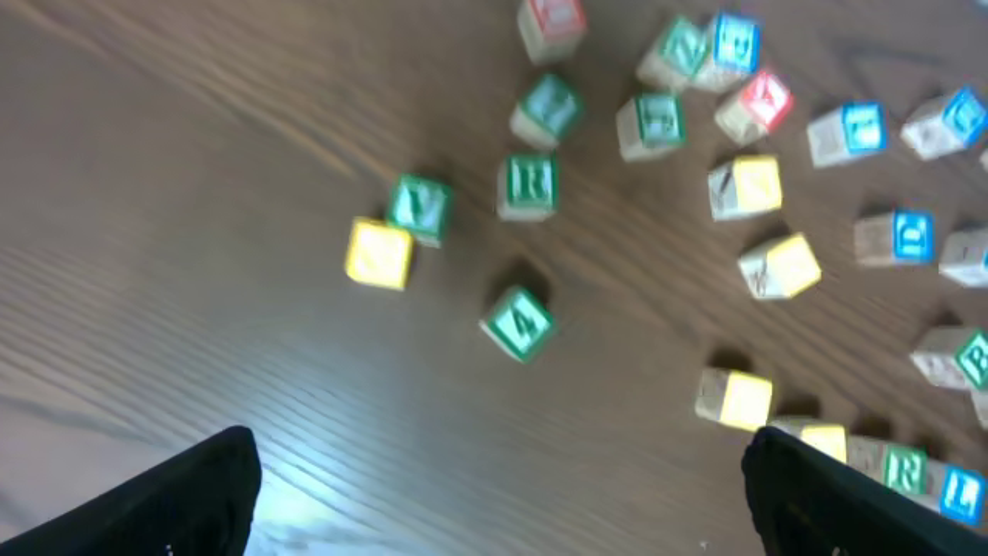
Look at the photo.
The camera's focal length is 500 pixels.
Measured sideways from the fingers, the position of the green-lettered block at (530, 172) is 1.9 cm to the right.
Counting only the direction the gripper points, the K-sided cube at (945, 125) is ahead of the jaw tips by 28.1 cm.
The distance from the camera to the green block at (420, 206) is 27.5 cm.
Lining my fingers up with the K-sided cube at (945, 125) takes a sideways move of 30.6 cm to the right.
The approach-axis offset between the TCP and the green-lettered block at (530, 172) is 21.3 cm.
To be in line with the green block at (420, 206), the fingertips should slide 4.2 cm to the left.
